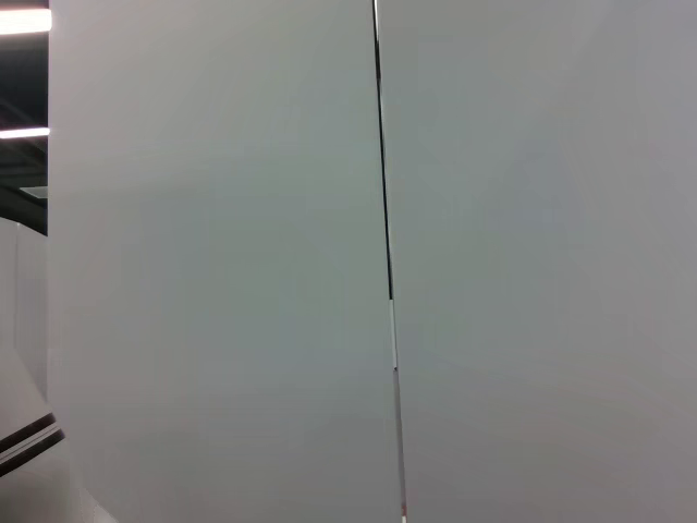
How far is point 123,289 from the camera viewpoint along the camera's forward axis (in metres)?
0.742

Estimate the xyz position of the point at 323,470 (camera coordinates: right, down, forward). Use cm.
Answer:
(-3.4, 22.2, 70.9)

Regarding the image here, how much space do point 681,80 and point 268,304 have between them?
21.46 inches

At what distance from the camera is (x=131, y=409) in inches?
28.46

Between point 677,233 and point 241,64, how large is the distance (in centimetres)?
53.7

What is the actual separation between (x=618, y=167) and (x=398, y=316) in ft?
1.002

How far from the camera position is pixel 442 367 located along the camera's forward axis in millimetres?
727

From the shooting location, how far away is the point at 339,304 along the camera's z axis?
2.409ft

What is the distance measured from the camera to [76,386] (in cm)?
72.7

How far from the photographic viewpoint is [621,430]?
730 mm

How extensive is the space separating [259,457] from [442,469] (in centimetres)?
19.7

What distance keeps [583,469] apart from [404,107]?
44.8 centimetres

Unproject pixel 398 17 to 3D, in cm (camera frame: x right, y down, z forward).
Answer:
(4.9, -28.8, 77.9)

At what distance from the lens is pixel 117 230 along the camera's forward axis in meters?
0.751

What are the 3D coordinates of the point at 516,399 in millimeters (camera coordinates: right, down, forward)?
(176, 149, 726)

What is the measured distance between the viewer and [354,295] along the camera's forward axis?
2.413 feet

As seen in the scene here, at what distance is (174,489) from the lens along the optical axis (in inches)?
27.95

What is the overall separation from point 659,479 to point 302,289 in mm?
443
